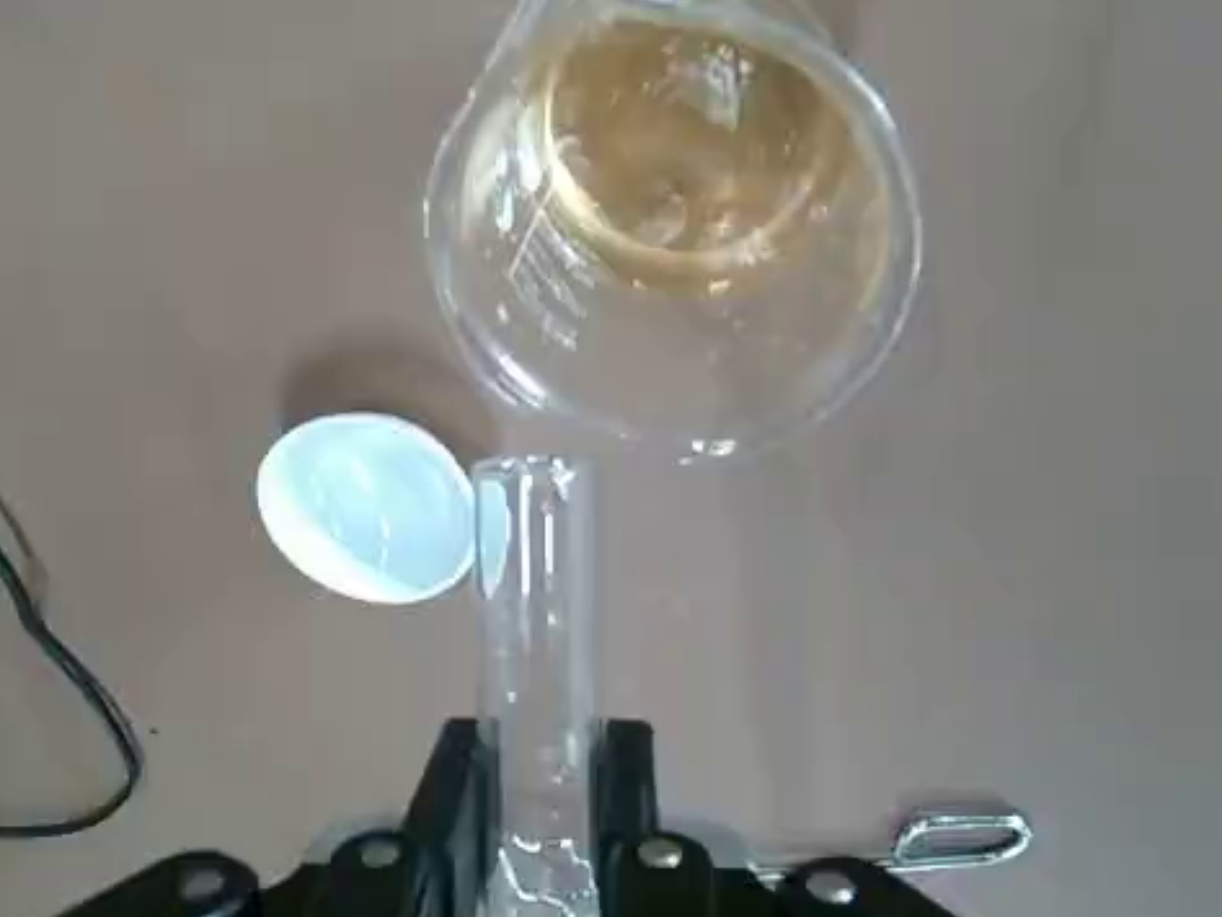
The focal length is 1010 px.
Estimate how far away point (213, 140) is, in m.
0.258
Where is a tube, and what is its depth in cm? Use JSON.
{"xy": [528, 618], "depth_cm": 13.8}
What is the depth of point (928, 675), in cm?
33.9
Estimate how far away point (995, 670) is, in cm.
33.4
